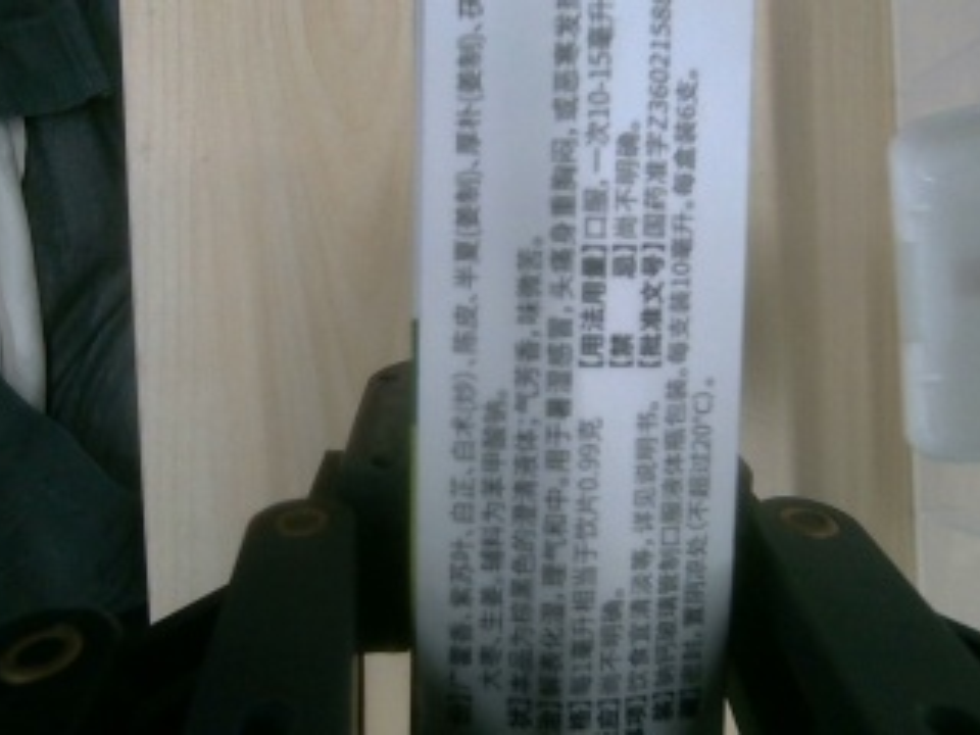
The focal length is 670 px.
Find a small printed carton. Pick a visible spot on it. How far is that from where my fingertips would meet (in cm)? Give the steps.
Where the fingertips would meet: at (504, 406), depth ≈ 11.2 cm
Small printed carton: at (577, 307), depth ≈ 6.1 cm
Ahead = object depth - fingertip depth = 6.1 - 11.2 = -5.1 cm
Right of the fingertips ≈ 0.3 cm
Down from the fingertips ≈ -1.2 cm
Distance = sqrt(ahead^2 + right^2 + down^2) = sqrt((-5.1)^2 + 0.3^2 + (-1.2)^2) = 5.2 cm
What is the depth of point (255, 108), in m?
0.180
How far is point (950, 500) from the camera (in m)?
0.192
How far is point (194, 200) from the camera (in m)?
0.180
